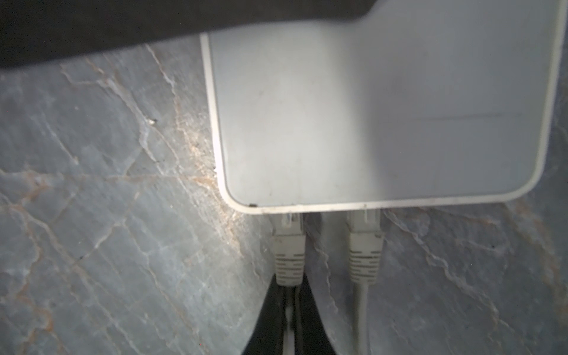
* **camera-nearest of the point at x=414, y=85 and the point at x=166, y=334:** The point at x=414, y=85
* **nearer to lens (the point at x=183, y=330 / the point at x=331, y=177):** The point at x=331, y=177
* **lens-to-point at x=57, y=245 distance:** 10 cm
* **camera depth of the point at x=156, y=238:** 10 cm
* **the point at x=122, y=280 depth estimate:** 10 cm
